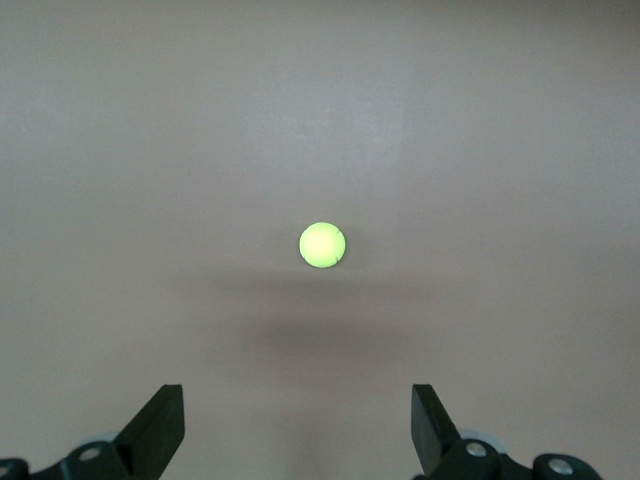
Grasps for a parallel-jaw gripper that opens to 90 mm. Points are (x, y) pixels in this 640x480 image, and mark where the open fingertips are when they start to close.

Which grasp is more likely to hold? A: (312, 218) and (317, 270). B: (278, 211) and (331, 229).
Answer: A

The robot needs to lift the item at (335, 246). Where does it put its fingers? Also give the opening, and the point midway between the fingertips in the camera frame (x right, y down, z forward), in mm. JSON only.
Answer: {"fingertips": [[294, 236], [350, 251]], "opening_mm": 86, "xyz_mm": [-1, -1, 572]}

